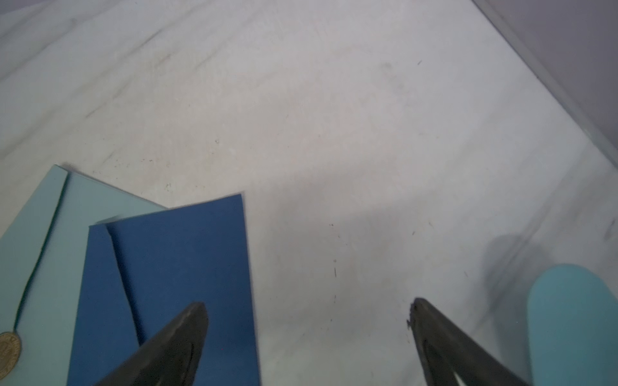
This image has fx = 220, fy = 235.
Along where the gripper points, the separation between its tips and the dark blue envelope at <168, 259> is 48 mm.
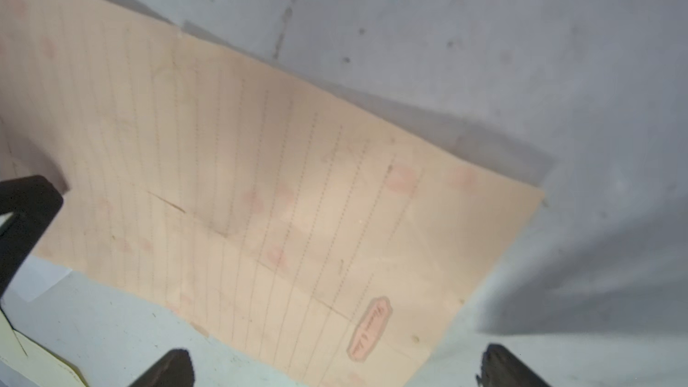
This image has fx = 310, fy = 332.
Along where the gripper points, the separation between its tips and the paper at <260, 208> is 36 mm.
